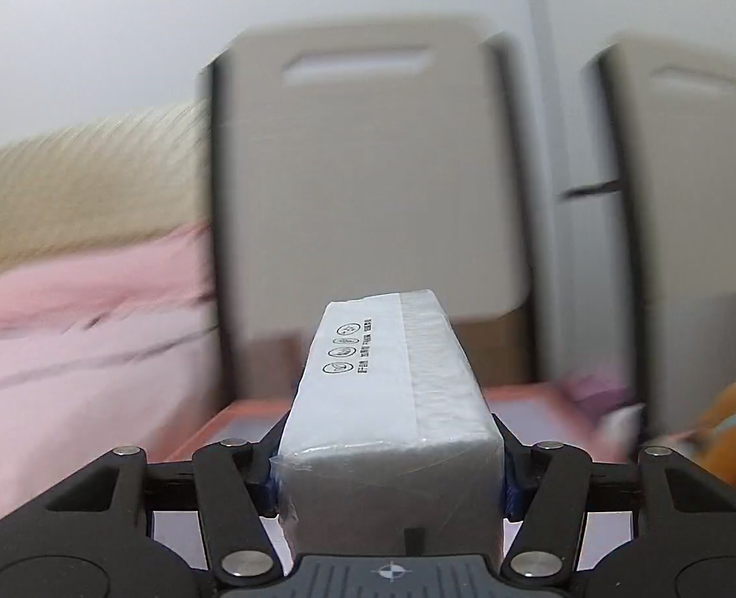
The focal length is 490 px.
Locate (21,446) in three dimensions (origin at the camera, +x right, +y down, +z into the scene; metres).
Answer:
(-0.211, 0.087, 0.233)

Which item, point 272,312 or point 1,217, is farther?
point 1,217

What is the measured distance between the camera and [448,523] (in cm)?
9.7

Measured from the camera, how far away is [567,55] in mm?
1211

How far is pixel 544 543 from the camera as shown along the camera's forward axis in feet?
0.210

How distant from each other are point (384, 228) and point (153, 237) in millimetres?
907

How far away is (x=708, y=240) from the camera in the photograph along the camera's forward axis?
478mm

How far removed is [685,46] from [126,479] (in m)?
0.716

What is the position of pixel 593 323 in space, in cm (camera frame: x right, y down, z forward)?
(63.9, 7.0, 129.5)

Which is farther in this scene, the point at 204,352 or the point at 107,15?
the point at 107,15

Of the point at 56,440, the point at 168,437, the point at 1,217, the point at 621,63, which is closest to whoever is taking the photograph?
the point at 56,440

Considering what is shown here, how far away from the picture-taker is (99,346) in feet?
1.486

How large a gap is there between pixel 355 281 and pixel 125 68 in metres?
1.237

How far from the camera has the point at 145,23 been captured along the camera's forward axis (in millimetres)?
1221

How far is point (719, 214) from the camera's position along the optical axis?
1.573 ft

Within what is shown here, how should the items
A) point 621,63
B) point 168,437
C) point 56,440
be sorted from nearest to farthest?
point 56,440
point 168,437
point 621,63

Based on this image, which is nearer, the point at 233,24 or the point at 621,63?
the point at 621,63

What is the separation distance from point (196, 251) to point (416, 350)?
33.70 inches

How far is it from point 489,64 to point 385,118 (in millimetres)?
132

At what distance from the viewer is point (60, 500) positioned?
0.241 feet

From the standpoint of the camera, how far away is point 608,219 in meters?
1.163

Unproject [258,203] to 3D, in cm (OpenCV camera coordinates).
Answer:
(-11.0, -9.6, 48.0)

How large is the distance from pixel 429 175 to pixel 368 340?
1.189 feet
